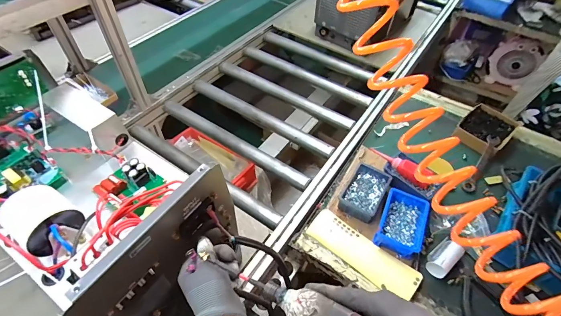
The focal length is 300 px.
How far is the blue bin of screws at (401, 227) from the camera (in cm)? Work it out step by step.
Endpoints: (413, 195), (394, 252)
Actual size ≈ 14.8 cm
Size in the image = √((413 - 394)² + (252 - 195)²) = 60 px
Depth = focal length · actual size / size in the image = 300 · 14.8 / 60 = 74.0 cm
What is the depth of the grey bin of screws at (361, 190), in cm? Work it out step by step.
Endpoints: (376, 169), (352, 217)
Actual size ≈ 13.9 cm
Size in the image = √((376 - 352)² + (217 - 169)²) = 54 px
Depth = focal length · actual size / size in the image = 300 · 13.9 / 54 = 77.2 cm
